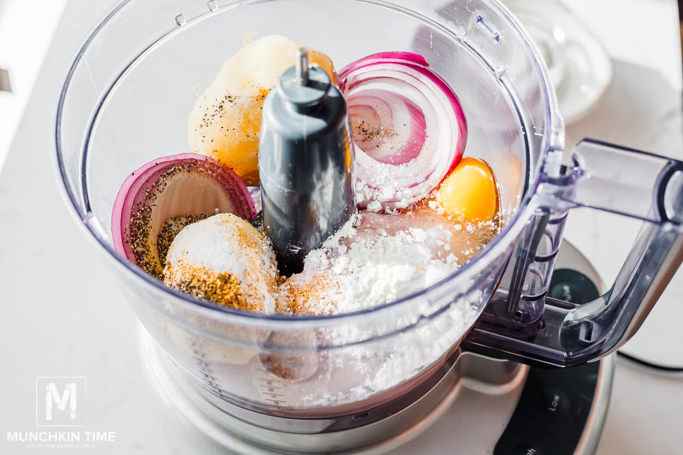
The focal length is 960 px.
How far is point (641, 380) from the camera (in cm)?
45.8
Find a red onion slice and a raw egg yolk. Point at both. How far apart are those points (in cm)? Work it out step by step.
Red onion slice: pixel (402, 128), depth ≈ 46.2 cm
Raw egg yolk: pixel (469, 191), depth ≈ 42.1 cm
Gap in the image plane ≈ 4.2 cm
Depth gap = 46.2 - 42.1 = 4.1 cm
Total distance = sqrt(gap in the image plane^2 + depth gap^2) = sqrt(4.2^2 + 4.1^2) = 5.9 cm
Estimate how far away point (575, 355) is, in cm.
41.3
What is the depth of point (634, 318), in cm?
38.8
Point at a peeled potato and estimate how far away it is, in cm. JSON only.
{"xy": [242, 103], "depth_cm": 43.5}
